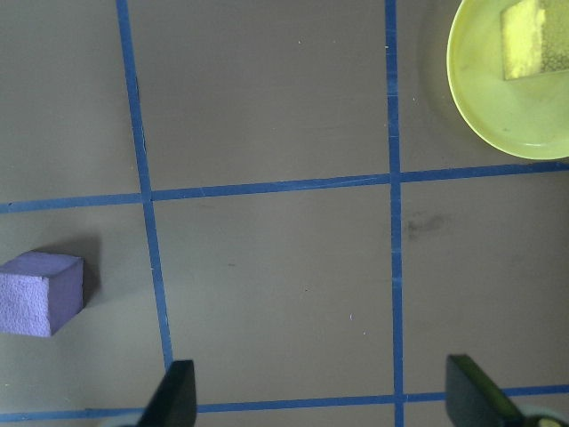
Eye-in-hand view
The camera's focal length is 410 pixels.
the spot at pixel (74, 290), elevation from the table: 0.7 inches.
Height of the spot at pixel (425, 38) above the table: 0.0 inches.
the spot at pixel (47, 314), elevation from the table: 2.4 inches.
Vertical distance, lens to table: 15.7 inches.
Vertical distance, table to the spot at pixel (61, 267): 1.3 inches.
